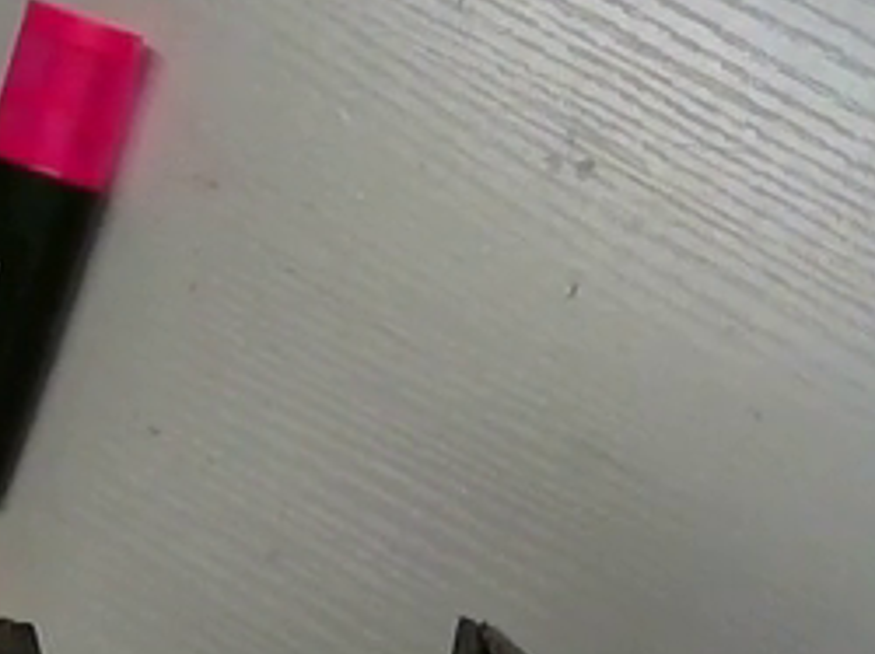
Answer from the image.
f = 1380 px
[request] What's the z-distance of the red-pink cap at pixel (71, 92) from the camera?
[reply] 0.273 m.
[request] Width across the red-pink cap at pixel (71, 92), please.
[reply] 0.026 m.
